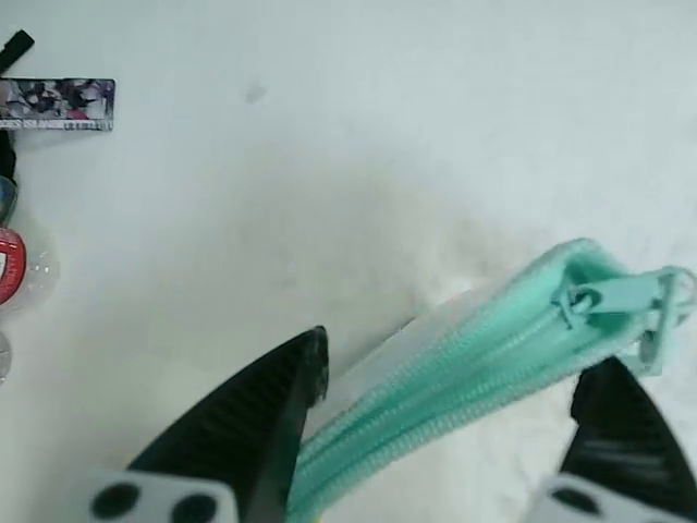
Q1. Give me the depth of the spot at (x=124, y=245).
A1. The distance between the lens and the spot at (x=124, y=245) is 32.2 centimeters.

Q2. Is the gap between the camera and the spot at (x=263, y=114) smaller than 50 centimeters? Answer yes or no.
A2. yes

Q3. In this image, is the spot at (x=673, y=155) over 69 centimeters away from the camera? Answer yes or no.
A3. no

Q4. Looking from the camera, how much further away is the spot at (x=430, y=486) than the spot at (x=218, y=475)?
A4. With the spot at (x=218, y=475) set to zero depth, the spot at (x=430, y=486) sits at 20.2 centimeters.

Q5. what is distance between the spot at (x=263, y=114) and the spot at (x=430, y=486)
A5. From the spot at (x=263, y=114) to the spot at (x=430, y=486) it is 25.1 centimeters.

